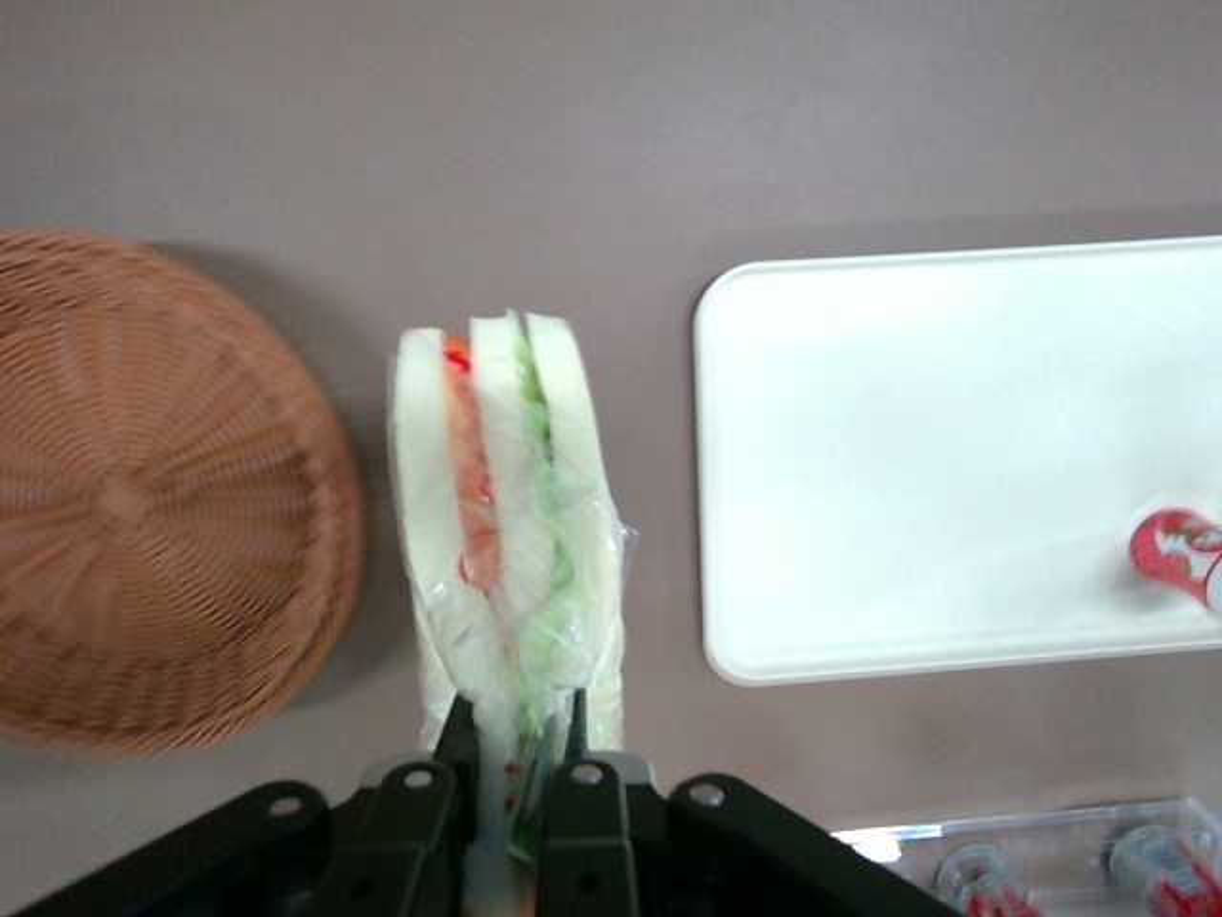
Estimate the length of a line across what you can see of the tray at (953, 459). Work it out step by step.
Actual span ≈ 27.0 cm
Edge pixels: (951, 255), (975, 667)
Span in pixels = √((975 - 951)² + (667 - 255)²) = 413 px
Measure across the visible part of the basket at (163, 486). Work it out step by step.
Actual span ≈ 27.0 cm
Edge pixels: (183, 266), (183, 747)
Span in pixels = 747 - 266 = 481 px
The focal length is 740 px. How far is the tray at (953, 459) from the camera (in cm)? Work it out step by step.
Distance = focal length · actual span / span in pixels = 740 · 27.0 / 413 = 48.4 cm
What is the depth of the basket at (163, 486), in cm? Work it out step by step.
Distance = focal length · actual span / span in pixels = 740 · 27.0 / 481 = 41.5 cm
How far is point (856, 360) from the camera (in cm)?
43.7
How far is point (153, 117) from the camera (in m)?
0.39
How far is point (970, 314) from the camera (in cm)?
43.3
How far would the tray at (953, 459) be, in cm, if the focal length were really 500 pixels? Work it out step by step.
Distance = focal length · actual span / span in pixels = 500 · 27.0 / 413 = 32.7 cm
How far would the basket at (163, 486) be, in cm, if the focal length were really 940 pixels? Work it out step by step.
Distance = focal length · actual span / span in pixels = 940 · 27.0 / 481 = 52.8 cm
